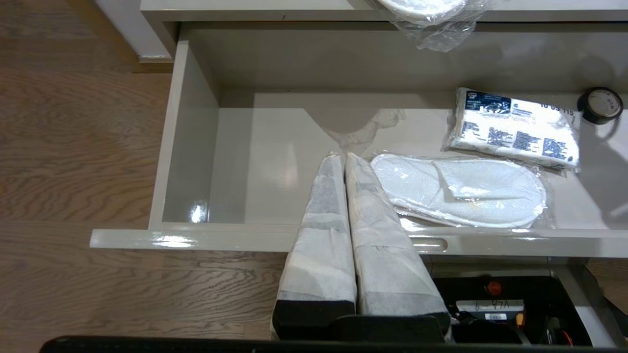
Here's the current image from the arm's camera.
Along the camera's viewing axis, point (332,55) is 47.4 cm out.
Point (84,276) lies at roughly 94.7 cm from the camera.
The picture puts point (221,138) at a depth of 56.5 cm.
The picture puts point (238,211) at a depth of 52.5 cm.
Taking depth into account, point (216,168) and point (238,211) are 8.6 cm apart.
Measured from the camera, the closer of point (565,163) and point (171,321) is point (565,163).
